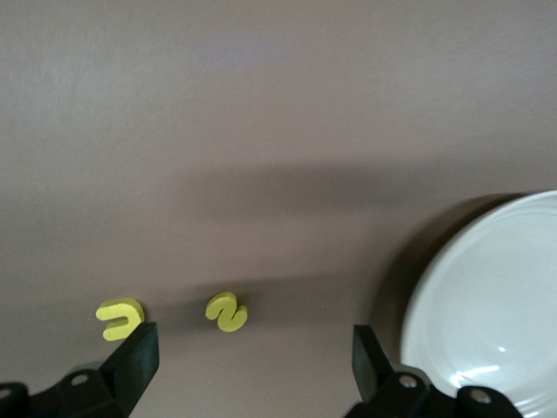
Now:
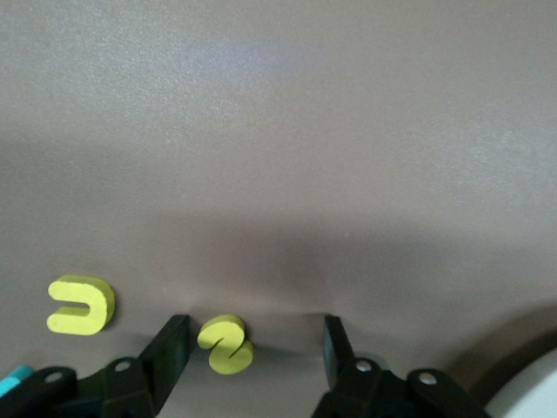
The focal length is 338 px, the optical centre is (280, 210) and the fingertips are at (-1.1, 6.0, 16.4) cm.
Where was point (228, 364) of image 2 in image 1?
[232, 324]
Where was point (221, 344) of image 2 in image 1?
[223, 313]
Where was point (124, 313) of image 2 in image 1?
[152, 314]
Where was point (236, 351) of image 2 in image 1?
[234, 314]
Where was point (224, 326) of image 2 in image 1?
[221, 301]
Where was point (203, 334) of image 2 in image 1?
[208, 310]
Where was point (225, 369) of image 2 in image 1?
[231, 328]
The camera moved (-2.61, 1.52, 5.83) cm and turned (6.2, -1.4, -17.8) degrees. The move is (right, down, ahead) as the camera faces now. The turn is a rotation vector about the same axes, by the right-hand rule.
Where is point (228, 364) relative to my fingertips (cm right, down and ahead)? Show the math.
Same point in image 1: (232, 324)
Lens distortion: small
Corrected for the turn = (232, 324) rotated by (-6.2, 1.4, 17.8) degrees = (199, 345)
Parallax in x = 199 - 228 = -29 px
Pixels from centre = 199 - 280 = -81 px
Depth = (focal length × move right - pixels from centre × move ahead) / parallax = (338 × (-2.61) - (-81) × 5.83) / (-29) = (-882.18 - (-472.23)) / (-29) = -409.95 / (-29) = 14.1 cm
Right of the camera = (x - centre x) × depth / focal length = (228 - 280) × 14.1 / 338 = -2.2 cm
Down from the camera = (y - centre y) × depth / focal length = (364 - 210) × 14.1 / 338 = 6.4 cm
Offset = (right, down, depth) - fingertips = (-2.2, 6.4, 14.1) - (-1.1, 6.0, 16.4) = (-1.1, 0.4, -2.3) cm
Would closing now pinch that exact spot? yes
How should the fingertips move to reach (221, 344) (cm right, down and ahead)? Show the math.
Same point in image 1: (223, 313)
Lens distortion: small
Corrected for the turn = (223, 313) rotated by (-6.2, 1.4, 17.8) degrees = (194, 331)
Parallax in x = 194 - 221 = -27 px
Pixels from centre = 194 - 280 = -86 px
Depth = (focal length × move right - pixels from centre × move ahead) / parallax = (338 × (-2.61) - (-86) × 5.83) / (-27) = (-882.18 - (-501.38)) / (-27) = -380.8 / (-27) = 14.1 cm
Right of the camera = (x - centre x) × depth / focal length = (221 - 280) × 14.1 / 338 = -2.5 cm
Down from the camera = (y - centre y) × depth / focal length = (344 - 210) × 14.1 / 338 = 5.6 cm
Offset = (right, down, depth) - fingertips = (-2.5, 5.6, 14.1) - (-1.1, 6.0, 16.4) = (-1.4, -0.4, -2.3) cm
Would closing now pinch that exact spot? yes
